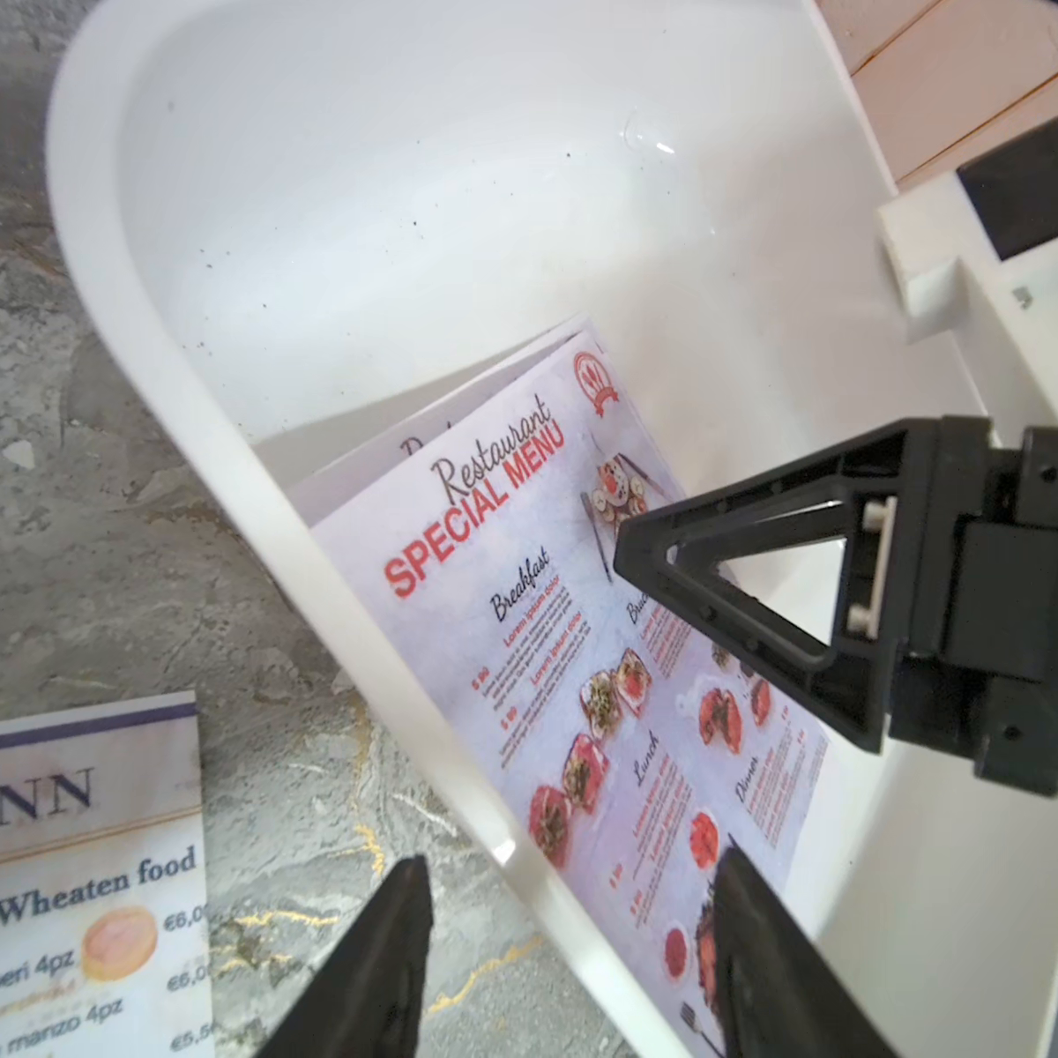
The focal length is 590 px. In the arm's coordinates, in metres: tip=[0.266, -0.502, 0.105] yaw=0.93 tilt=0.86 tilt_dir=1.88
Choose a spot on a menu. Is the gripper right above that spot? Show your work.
Menu: at (647, 755)
Going straight down, the gripper lands at: (531, 856)
Gap right in the picture: about 0.081 m
Gap up in the picture: about 0.003 m
Picture right, in the arm's axes = (cos(yaw), sin(yaw)) = (cos(0.93), sin(0.93)) = (0.598, 0.802)
Picture up, in the arm's axes = (-sin(yaw), cos(yaw)) = (-0.802, 0.598)
Move = gap right * picture right + gap up * picture up = 0.081 * (0.598, 0.802) + 0.003 * (-0.802, 0.598) = (0.046, 0.067) m
Goal = tip + move = (0.266, -0.502) + (0.046, 0.067) = (0.312, -0.435) m
Distance to move = sqrt(0.046^2 + 0.067^2) = 0.081 m
Lined up (within 0.02 m)? 0.081 >= 0.02, so no
